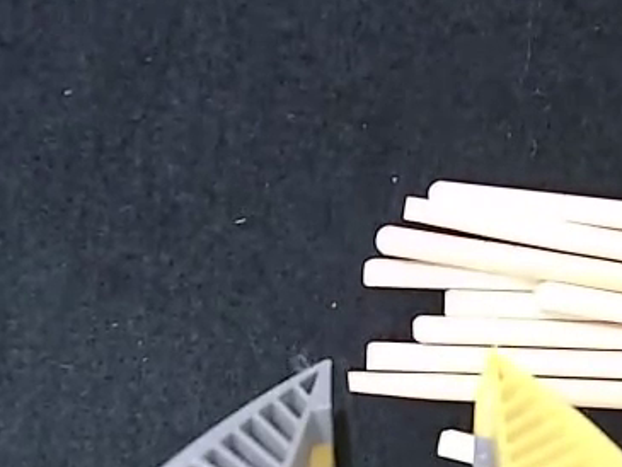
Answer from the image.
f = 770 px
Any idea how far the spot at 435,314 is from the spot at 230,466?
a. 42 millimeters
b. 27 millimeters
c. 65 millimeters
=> c. 65 millimeters
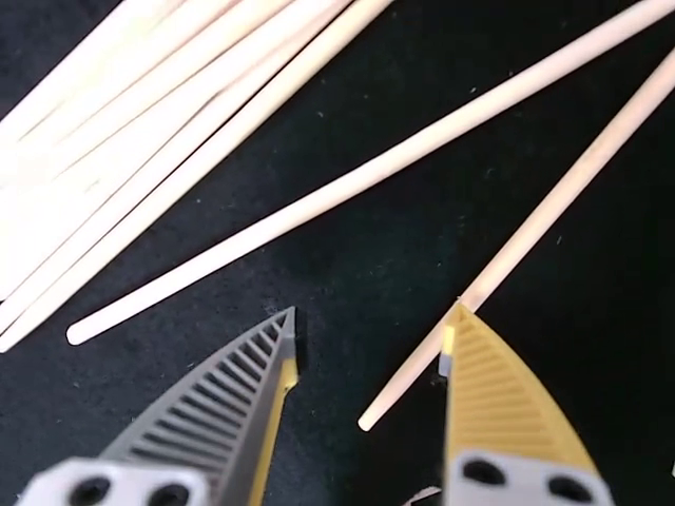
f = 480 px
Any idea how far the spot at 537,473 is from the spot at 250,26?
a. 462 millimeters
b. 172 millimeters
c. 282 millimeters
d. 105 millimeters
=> d. 105 millimeters
